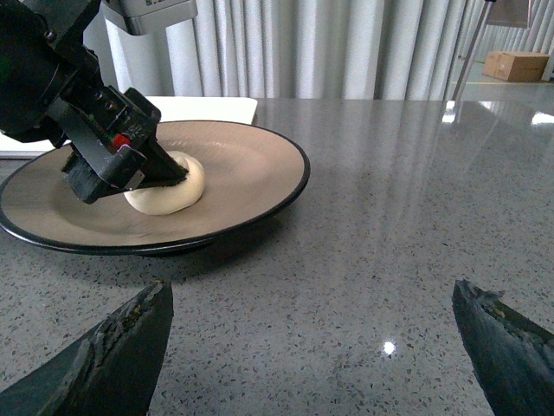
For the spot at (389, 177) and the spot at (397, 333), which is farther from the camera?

the spot at (389, 177)

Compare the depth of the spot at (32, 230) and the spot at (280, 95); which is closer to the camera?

the spot at (32, 230)

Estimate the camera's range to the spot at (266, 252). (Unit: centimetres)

24.9 cm

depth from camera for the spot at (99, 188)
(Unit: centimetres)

19.6 cm

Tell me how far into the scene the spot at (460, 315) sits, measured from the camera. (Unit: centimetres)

9.7 cm

